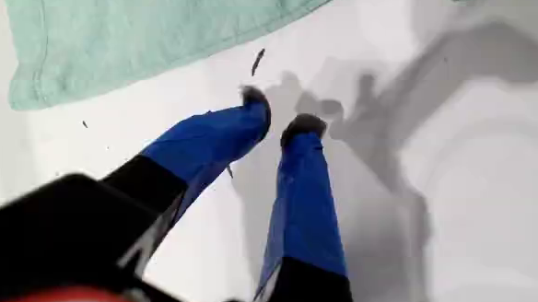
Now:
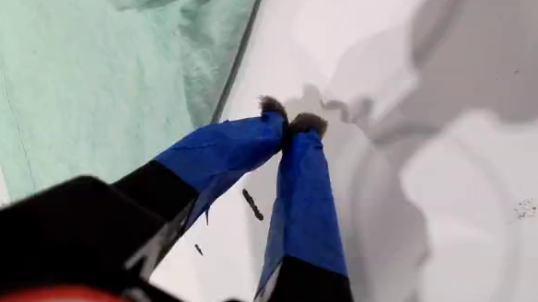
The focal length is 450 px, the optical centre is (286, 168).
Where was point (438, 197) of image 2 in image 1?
[523, 204]
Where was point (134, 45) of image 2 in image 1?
out of view
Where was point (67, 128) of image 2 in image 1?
out of view
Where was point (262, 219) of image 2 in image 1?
hidden
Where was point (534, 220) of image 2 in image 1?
out of view
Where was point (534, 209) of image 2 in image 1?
out of view
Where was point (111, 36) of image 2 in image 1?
out of view
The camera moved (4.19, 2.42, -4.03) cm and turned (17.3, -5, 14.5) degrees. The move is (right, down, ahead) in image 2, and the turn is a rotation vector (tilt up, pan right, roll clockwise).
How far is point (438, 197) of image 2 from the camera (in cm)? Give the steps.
Same point in image 1: (523, 204)
Lens distortion: small
Corrected for the turn = (523, 204) rotated by (-17.3, 5, -14.5) degrees = (610, 278)
Shift in x = 610 - 438 = 172 px
Pixels from centre = 610 - 286 = 324 px
Depth = (focal length * move right - pixels from centre * move ahead) / shift = (450 * 4.19 - 324 * (-4.03)) / 172 = (1885.5 - (-1305.72)) / 172 = 3191.22 / 172 = 18.6 cm
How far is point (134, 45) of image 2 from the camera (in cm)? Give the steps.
Same point in image 1: out of view, so can't triangulate
Depth ≈ 26.0 cm
